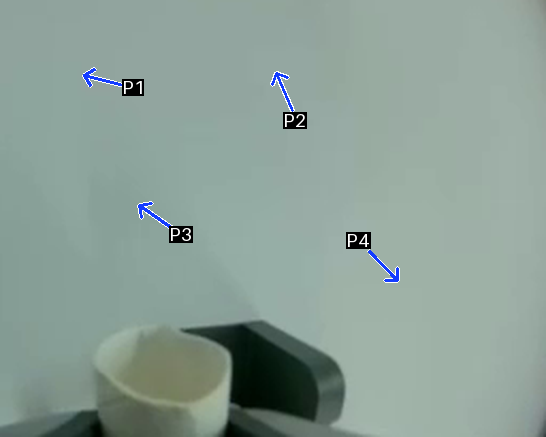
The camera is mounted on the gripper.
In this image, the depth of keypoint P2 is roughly 0.263 meters.
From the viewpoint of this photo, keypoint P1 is 0.185 meters away.
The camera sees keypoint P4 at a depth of 0.322 meters.
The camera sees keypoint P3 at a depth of 0.199 meters.
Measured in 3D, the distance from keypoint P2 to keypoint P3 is 0.156 meters.
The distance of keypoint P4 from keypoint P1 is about 0.321 meters.
